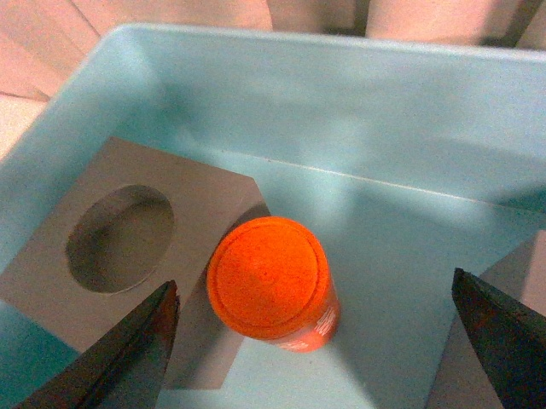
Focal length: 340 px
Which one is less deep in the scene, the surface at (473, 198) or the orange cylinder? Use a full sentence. Of the surface at (473, 198) and the orange cylinder, the one in front from the camera's view is the orange cylinder.
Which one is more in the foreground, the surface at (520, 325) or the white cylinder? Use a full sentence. I can't answer that: there isn't a white cylinder in the photo.
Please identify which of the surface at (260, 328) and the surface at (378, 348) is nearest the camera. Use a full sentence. The surface at (260, 328) and the surface at (378, 348) differ in depth, and the closer of them is the surface at (260, 328).
